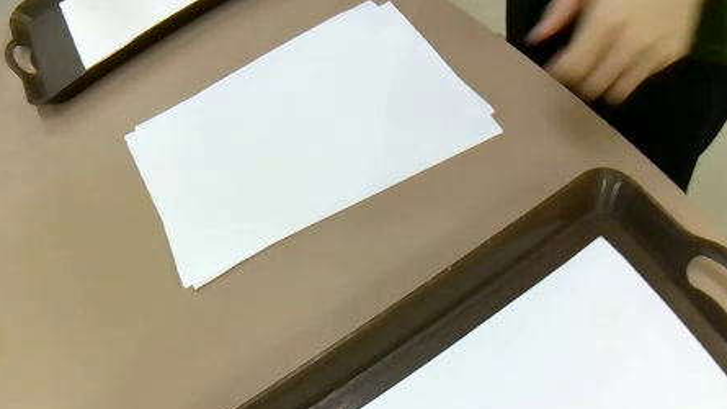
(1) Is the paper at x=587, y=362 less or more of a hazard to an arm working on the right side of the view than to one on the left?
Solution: more
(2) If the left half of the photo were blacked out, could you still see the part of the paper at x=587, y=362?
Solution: yes
